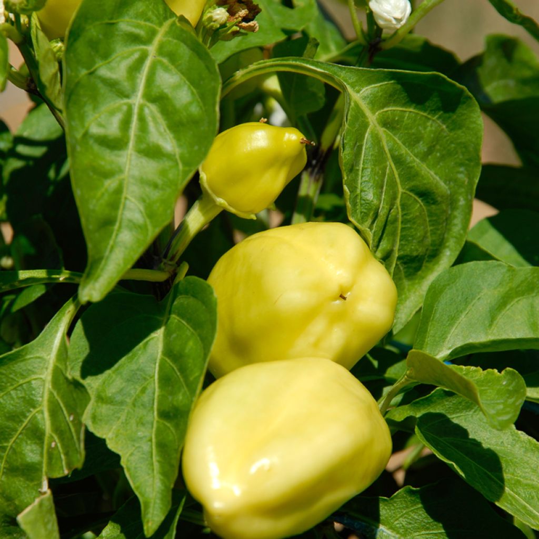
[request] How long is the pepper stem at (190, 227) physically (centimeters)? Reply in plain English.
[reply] Measured along its longest side, the pepper stem at (190, 227) is about 2.8 centimeters.
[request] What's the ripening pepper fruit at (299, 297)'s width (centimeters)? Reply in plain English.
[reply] A gripper closing on the ripening pepper fruit at (299, 297) needs an opening of about 5.7 centimeters.
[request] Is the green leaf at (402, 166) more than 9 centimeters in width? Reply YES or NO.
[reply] NO
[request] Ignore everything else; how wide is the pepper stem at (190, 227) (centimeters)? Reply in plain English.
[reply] The pepper stem at (190, 227) is approximately 0.7 centimeters in width.
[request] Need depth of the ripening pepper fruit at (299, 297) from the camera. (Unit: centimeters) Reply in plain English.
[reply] From where the picture was taken, the ripening pepper fruit at (299, 297) is about 34.5 centimeters away.
